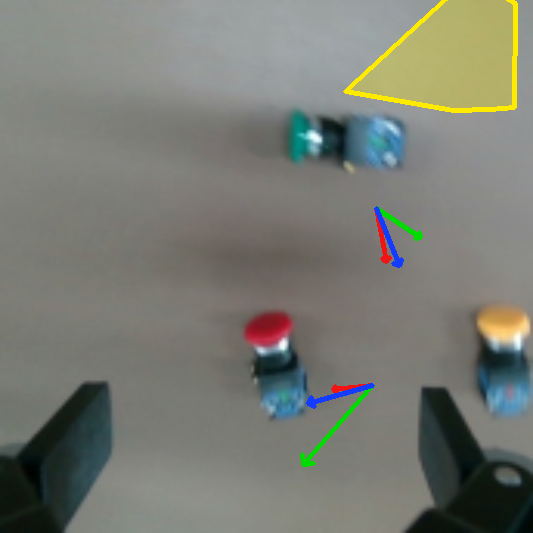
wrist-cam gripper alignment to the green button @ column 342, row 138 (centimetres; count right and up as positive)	[4.0, 8.4]
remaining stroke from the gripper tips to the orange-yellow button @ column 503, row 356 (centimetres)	24.2
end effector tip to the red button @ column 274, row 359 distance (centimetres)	24.9
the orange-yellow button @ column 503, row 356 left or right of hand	right
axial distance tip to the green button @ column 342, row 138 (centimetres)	21.7
